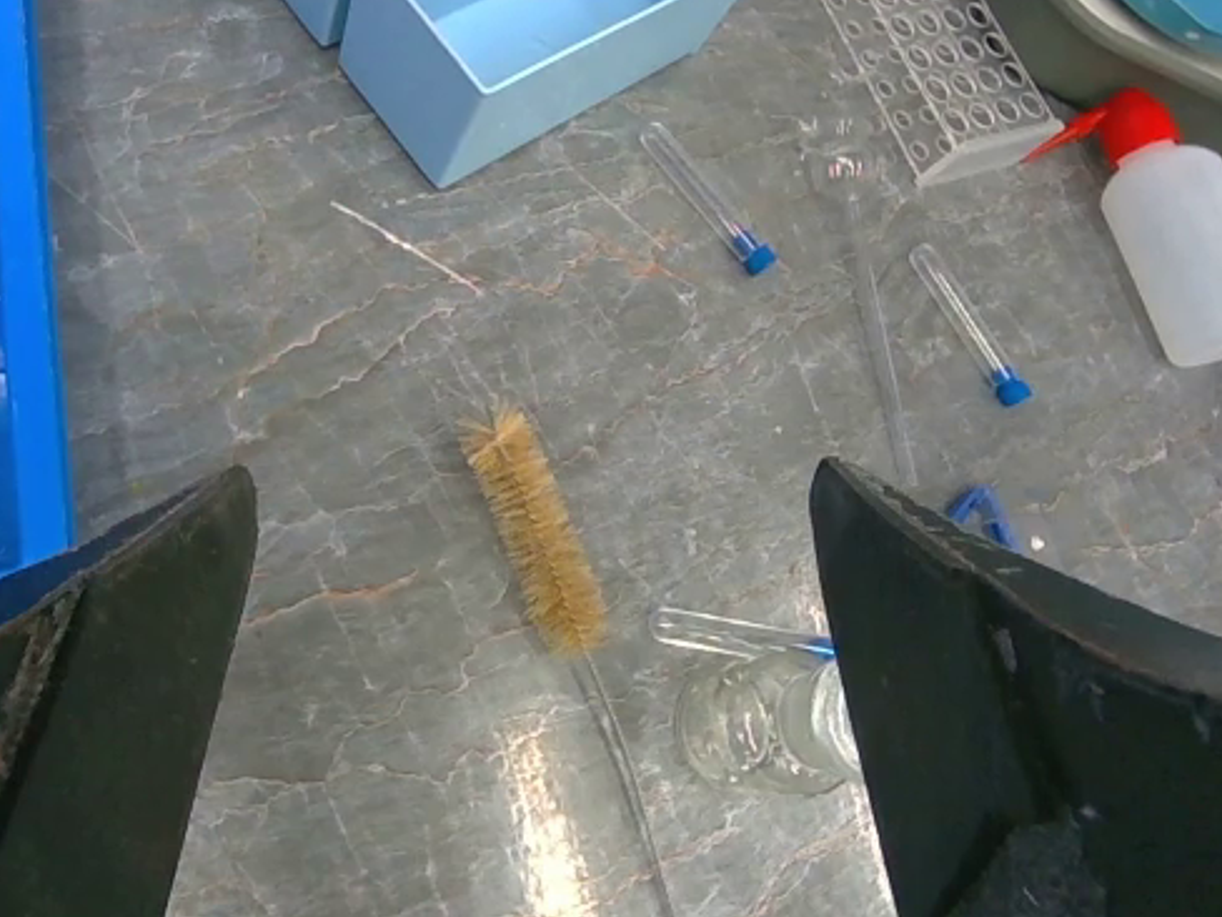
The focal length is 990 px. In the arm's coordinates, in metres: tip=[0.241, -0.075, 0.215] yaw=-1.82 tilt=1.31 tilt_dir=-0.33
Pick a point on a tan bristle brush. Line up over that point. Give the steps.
Tan bristle brush: pixel (537, 527)
Going straight down, the gripper lands at: (350, 659)
Gap right in the image ≈ 0.061 m
Gap up in the image ≈ 0.045 m
Image right, in the arm's axes = (cos(yaw), sin(yaw)) = (cos(-1.82), sin(-1.82)) = (-0.247, -0.969)
Image up, in the arm's axes = (-sin(yaw), cos(yaw)) = (0.969, -0.247)
Move = gap right * image right + gap up * image up = 0.061 * (-0.247, -0.969) + 0.045 * (0.969, -0.247) = (0.029, -0.070) m
New position = tip + move = (0.241, -0.075) + (0.029, -0.070) = (0.270, -0.145) m
Length of the move = sqrt(0.029^2 + (-0.070)^2) = 0.076 m
Lined up to begin with (within 0.02 m)? 0.076 >= 0.02, so no
